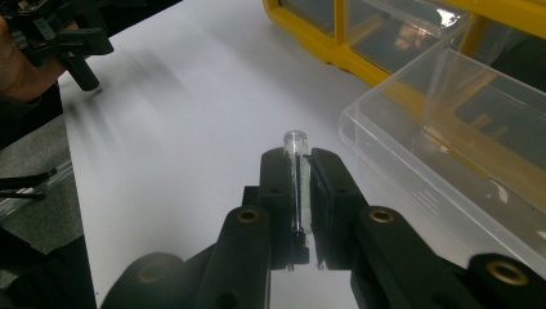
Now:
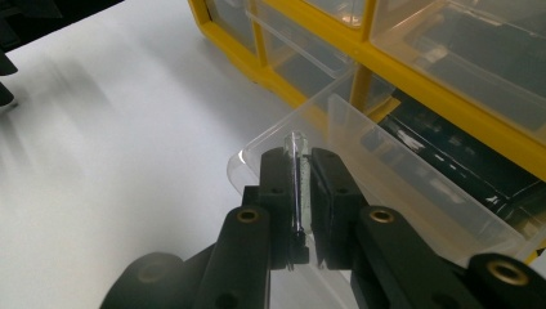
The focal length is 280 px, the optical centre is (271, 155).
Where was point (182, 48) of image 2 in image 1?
[249, 34]
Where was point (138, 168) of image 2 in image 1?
[215, 144]
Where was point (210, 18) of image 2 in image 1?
[279, 3]
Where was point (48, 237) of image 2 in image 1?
[134, 206]
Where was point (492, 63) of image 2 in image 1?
out of view
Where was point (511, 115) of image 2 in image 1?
out of view
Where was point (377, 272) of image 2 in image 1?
on the gripper
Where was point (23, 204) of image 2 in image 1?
[111, 176]
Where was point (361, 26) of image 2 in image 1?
out of view
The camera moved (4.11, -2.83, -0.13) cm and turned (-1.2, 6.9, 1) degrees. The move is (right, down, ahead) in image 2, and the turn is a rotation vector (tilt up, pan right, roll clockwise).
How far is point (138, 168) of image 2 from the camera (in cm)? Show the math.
Match in image 1: (215, 144)
Lens distortion: small
With the camera's turn undone = (215, 144) rotated by (1.2, -6.9, -1) degrees = (179, 139)
Parallax in x = 179 - 138 = 41 px
Pixels from centre = 179 - 271 = -92 px
Depth = (focal length * move right - pixels from centre * move ahead) / parallax = (280 * 4.11 - (-92) * (-0.13)) / 41 = (1150.8 - 11.96) / 41 = 1138.84 / 41 = 27.8 cm
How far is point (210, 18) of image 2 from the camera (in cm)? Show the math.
Match in image 1: (279, 3)
Lens distortion: small
With the camera's turn undone = (279, 3) rotated by (1.2, -6.9, -1) degrees = (242, -5)
Parallax in x = 242 - 210 = 32 px
Pixels from centre = 242 - 271 = -29 px
Depth = (focal length * move right - pixels from centre * move ahead) / parallax = (280 * 4.11 - (-29) * (-0.13)) / 32 = (1150.8 - 3.77) / 32 = 1147.03 / 32 = 35.8 cm
